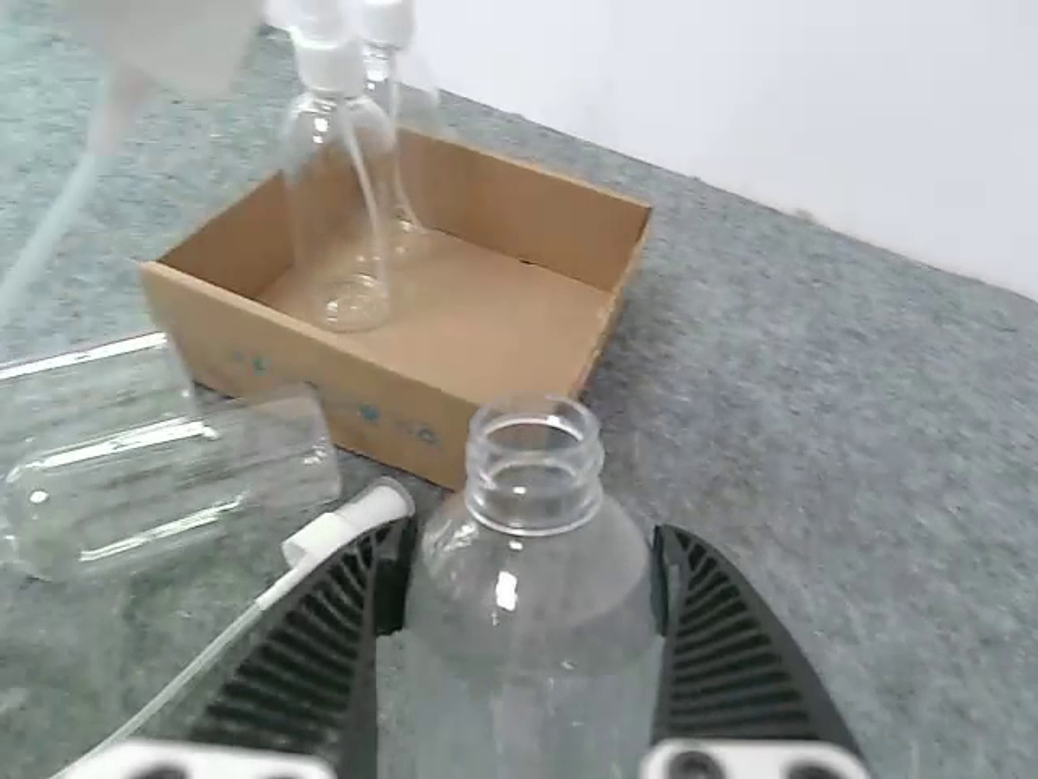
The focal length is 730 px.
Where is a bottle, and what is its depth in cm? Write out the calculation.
Pixel: (531, 641)
Opposite edges: (409, 588), (651, 588)
Size in the image = 651 − 409 = 242 px
Actual size ≈ 3.7 cm
Distance = focal length × actual size ÷ size in the image = 730 × 3.7 ÷ 242 = 11.2 cm
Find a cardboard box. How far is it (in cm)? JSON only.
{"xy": [506, 312], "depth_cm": 35.3}
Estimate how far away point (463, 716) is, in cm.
11.2
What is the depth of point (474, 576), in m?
0.106
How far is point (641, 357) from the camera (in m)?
0.348
